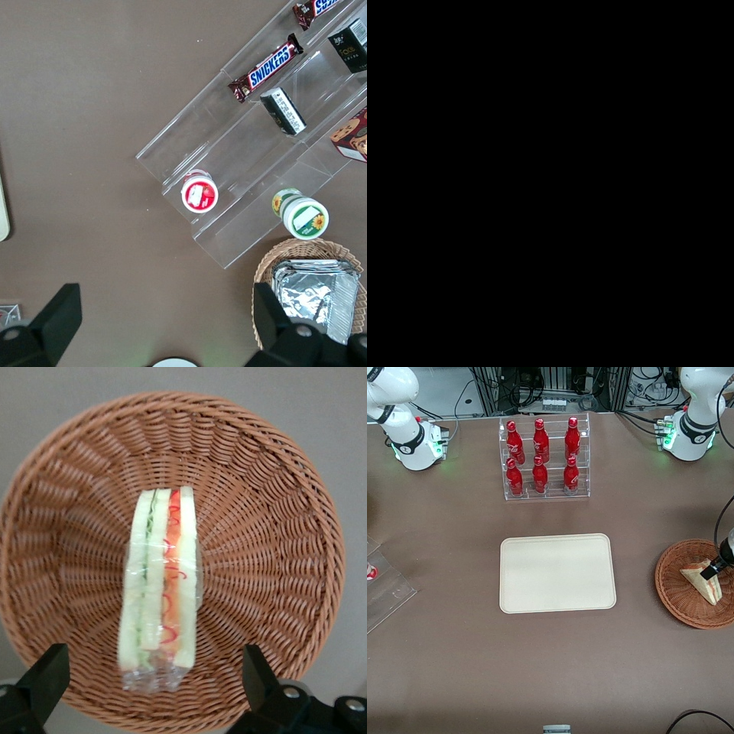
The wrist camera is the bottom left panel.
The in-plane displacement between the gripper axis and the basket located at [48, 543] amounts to 4.4 inches left and 1.7 inches up.
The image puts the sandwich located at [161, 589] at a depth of 7.9 inches.
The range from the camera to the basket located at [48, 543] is 10.9 inches.
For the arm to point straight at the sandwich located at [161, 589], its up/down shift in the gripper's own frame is 0.9 inches up.
